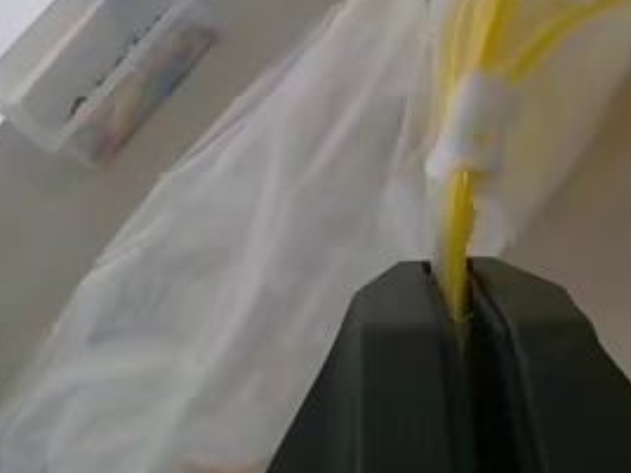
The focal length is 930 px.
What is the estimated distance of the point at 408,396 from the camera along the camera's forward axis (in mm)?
71

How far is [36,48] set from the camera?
522 millimetres

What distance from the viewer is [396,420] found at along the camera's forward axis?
6.8 cm

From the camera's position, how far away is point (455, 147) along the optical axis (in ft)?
0.336

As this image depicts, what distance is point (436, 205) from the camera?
0.098 metres

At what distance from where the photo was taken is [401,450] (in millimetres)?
66

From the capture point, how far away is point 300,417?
0.245ft
